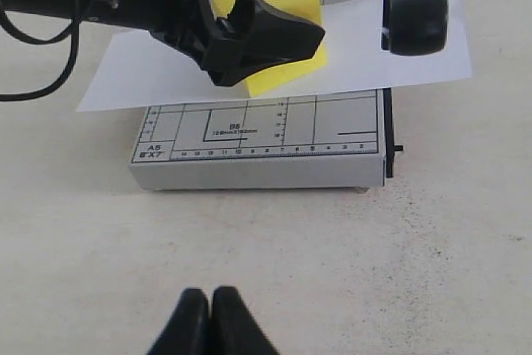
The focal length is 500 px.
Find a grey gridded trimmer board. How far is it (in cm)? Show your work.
Position in the image: (307, 140)
Opposite edges: (136, 141), (384, 138)
Size in pixels = √((384 - 136)² + (141 - 138)²) = 248 px
True size ≈ 17.6 cm
Distance from the camera = focal length × true size / size in pixels = 500 × 17.6 / 248 = 35.5 cm
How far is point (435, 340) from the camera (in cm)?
27.3
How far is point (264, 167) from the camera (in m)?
0.339
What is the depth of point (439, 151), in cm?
34.4
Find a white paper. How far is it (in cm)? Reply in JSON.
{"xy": [143, 73], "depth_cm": 42.7}
